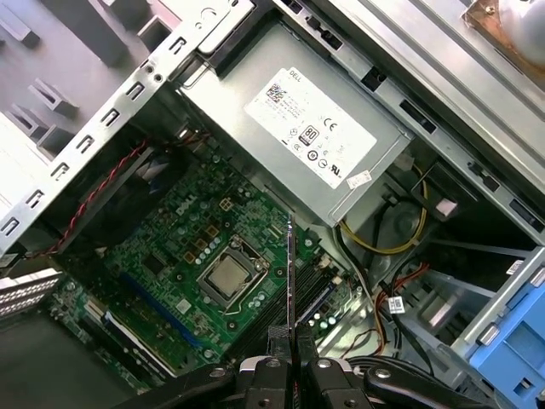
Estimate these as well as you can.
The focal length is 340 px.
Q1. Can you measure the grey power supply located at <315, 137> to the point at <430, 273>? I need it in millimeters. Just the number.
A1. 187

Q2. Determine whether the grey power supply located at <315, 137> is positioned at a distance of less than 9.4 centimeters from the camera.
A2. no

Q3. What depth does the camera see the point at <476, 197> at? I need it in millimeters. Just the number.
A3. 214

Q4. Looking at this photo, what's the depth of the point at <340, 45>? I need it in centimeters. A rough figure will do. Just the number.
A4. 21

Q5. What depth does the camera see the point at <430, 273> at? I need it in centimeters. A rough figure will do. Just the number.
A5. 31

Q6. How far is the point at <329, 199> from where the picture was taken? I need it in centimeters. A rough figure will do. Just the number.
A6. 22

